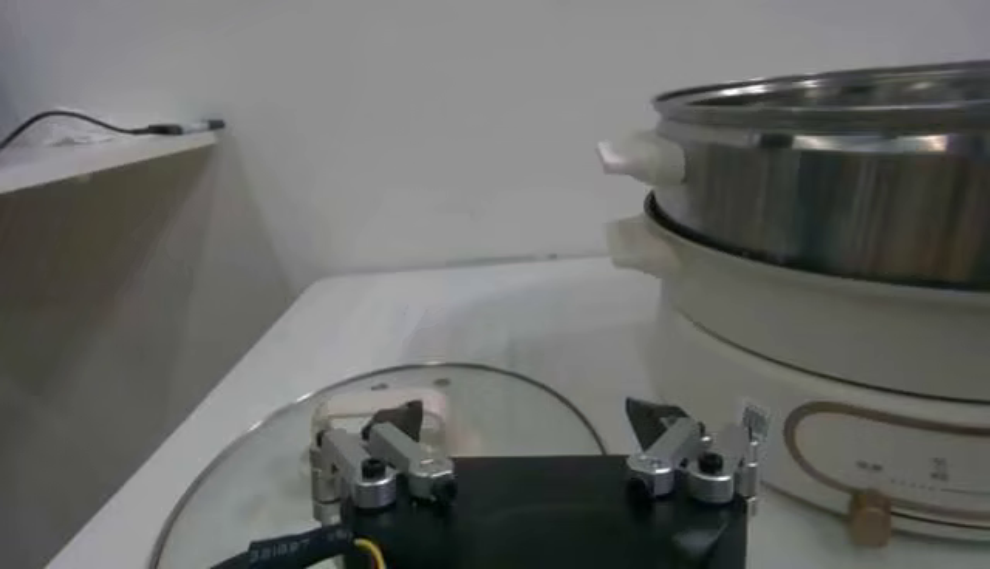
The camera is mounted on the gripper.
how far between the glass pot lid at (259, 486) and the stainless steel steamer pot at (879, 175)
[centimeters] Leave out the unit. 39.8
